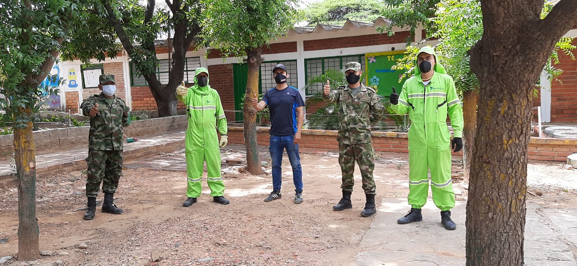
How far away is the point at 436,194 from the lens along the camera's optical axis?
4441 mm

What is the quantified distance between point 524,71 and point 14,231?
17.0 feet

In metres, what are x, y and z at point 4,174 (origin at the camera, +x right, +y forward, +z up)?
(-4.66, 7.30, -0.68)

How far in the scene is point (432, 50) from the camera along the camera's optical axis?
444cm

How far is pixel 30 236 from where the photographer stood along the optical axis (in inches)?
157

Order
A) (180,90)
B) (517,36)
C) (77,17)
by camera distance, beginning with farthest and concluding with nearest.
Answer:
1. (180,90)
2. (77,17)
3. (517,36)

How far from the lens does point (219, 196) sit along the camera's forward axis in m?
5.82

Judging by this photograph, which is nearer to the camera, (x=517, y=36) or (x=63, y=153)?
(x=517, y=36)

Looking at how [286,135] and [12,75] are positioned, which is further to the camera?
[286,135]

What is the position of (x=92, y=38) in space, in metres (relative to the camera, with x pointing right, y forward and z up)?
(-5.68, 12.88, 2.73)

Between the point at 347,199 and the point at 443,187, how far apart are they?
4.05 feet

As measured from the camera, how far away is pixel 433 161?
14.4 feet

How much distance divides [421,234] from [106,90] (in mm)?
4006

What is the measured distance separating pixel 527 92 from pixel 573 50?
1062cm

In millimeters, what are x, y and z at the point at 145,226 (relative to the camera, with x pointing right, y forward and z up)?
(-1590, 4961, -1037)

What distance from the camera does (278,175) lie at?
5.86 metres

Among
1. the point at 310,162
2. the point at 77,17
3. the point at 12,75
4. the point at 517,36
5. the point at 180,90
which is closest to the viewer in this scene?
the point at 517,36

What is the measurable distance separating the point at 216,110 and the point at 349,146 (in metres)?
1.88

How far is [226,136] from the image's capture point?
611cm

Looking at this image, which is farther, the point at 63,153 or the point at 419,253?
the point at 63,153

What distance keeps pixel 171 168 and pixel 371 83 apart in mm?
6623

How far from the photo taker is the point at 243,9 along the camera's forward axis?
278 inches

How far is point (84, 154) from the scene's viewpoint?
9.55m
